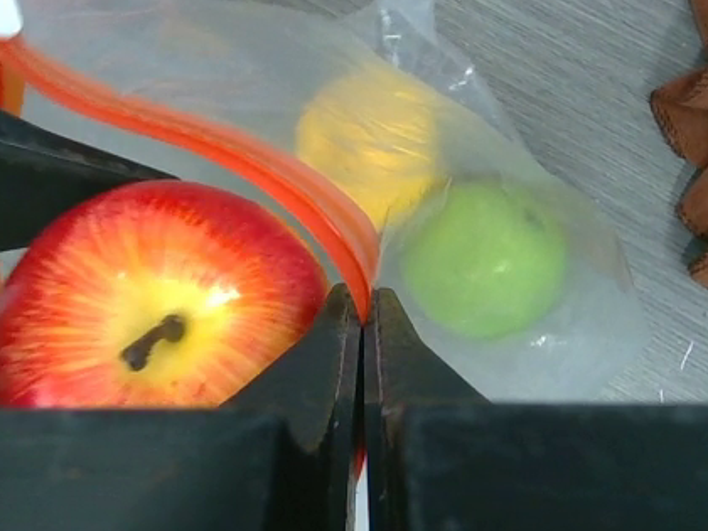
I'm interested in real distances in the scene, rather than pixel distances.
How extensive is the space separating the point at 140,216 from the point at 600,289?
0.28 meters

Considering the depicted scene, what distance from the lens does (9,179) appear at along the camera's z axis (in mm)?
157

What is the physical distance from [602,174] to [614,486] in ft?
1.17

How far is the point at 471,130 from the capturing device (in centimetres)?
35.7

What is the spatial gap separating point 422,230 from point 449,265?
21 millimetres

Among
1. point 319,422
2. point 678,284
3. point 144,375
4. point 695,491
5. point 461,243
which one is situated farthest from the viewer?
point 678,284

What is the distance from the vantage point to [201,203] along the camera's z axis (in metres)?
0.14

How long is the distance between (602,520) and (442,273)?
280mm

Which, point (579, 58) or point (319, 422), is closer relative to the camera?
point (319, 422)

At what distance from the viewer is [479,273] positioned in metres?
0.31

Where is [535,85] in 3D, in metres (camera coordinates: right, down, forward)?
(0.102, -0.101, 0.363)

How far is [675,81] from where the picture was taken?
34.1 cm

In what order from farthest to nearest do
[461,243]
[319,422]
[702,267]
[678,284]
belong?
[678,284] > [702,267] > [461,243] > [319,422]

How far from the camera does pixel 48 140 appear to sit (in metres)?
0.15

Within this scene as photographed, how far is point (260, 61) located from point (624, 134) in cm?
20.6

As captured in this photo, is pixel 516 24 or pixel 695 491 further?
pixel 516 24

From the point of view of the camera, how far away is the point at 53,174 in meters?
0.16

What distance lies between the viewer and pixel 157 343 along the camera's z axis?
132 millimetres

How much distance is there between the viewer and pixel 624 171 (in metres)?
0.36

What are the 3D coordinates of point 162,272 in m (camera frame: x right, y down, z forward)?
(-0.039, 0.001, 0.136)

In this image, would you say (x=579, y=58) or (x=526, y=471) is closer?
(x=526, y=471)

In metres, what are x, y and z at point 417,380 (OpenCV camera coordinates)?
(0.009, 0.016, 0.092)

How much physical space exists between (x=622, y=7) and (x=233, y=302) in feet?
1.04
